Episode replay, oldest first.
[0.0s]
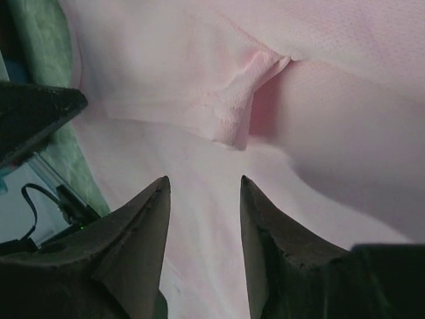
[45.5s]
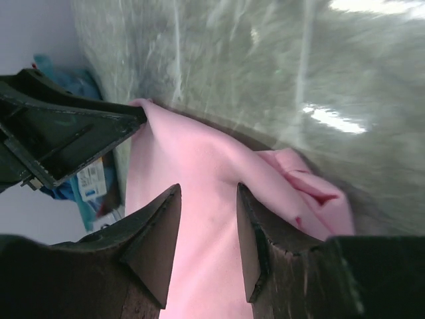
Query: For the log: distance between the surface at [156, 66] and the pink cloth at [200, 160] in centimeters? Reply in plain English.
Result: Straight-line distance, the surface at [156, 66] to the pink cloth at [200, 160]: 10.1 centimeters.
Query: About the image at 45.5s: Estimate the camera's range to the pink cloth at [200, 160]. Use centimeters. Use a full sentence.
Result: The pink cloth at [200, 160] appears at a camera distance of 17.3 centimeters.
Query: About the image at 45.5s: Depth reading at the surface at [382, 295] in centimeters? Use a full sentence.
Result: The surface at [382, 295] is at a depth of 2.9 centimeters.
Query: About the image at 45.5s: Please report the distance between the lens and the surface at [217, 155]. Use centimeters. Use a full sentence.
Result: The camera is separated from the surface at [217, 155] by 15.4 centimeters.
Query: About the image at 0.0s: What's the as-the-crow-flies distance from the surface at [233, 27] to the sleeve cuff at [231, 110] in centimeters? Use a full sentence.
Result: distance from the surface at [233, 27] to the sleeve cuff at [231, 110] is roughly 3.4 centimeters
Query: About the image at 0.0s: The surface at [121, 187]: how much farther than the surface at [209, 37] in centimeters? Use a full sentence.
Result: Compared with the surface at [209, 37], the surface at [121, 187] is farther from the lens by 18.1 centimeters.
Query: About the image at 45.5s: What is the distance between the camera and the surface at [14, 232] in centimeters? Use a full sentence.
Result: The distance between the camera and the surface at [14, 232] comes out to 71.9 centimeters.
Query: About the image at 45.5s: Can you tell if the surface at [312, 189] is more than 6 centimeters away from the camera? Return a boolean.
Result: True
